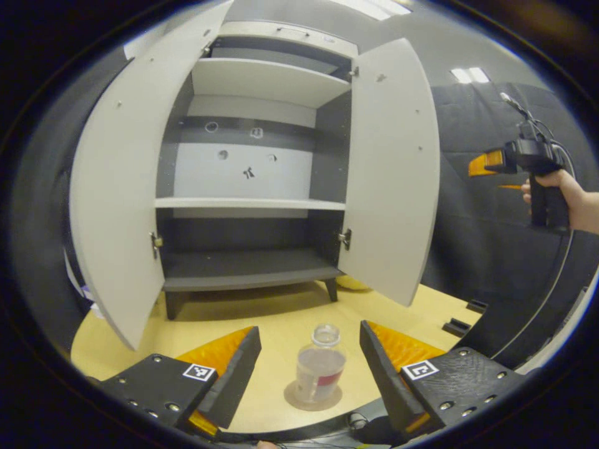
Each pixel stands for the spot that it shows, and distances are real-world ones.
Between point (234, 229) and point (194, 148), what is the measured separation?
0.359 metres

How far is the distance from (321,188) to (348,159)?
0.180m

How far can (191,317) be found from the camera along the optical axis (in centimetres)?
38.5

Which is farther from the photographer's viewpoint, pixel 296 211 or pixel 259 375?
pixel 296 211

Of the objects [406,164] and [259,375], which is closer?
[259,375]

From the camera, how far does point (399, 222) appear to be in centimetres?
35.8

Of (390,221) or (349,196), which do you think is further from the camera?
(349,196)

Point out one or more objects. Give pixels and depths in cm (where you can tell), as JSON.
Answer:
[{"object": "wooden table", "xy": [254, 318], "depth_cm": 42.8}, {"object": "cabinet", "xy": [254, 187], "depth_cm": 69.6}, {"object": "bottle", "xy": [319, 369]}, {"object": "round coaster", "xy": [312, 406]}]

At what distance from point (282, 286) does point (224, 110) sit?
732mm

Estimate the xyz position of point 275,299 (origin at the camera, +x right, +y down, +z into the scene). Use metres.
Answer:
(-0.070, 0.242, 0.531)

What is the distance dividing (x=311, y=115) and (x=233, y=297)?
0.802 metres

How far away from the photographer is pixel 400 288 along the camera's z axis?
1.135 ft

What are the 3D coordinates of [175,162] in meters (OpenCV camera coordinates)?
(-0.413, -0.235, 0.539)

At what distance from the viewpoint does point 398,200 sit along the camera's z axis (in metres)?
0.359

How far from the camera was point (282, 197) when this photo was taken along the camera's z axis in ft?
2.450

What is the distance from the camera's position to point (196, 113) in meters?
0.541

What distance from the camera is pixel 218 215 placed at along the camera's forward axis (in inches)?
24.16

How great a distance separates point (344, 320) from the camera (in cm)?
44.6
